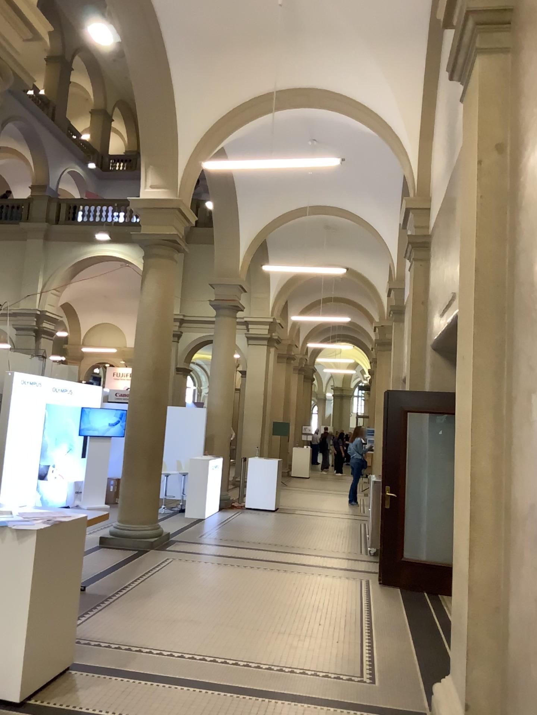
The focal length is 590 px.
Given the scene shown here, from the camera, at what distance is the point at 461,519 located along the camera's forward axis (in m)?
3.28

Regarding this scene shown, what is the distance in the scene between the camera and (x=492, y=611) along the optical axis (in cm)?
302

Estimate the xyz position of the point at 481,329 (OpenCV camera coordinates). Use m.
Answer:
(1.17, -0.14, 3.29)

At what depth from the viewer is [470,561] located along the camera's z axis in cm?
317

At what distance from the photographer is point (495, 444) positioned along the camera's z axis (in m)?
3.19

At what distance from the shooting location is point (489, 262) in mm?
3334

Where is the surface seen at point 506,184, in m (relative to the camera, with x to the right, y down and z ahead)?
(1.33, -0.97, 3.35)

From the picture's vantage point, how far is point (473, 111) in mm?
3410

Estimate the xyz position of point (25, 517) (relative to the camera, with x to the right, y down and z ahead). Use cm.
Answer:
(-154, 102, 375)

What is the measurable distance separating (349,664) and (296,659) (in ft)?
1.23

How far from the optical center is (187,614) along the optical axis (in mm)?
4961

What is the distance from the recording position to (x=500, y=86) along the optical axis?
11.1ft

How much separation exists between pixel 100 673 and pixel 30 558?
102 centimetres

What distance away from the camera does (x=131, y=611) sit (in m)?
4.93
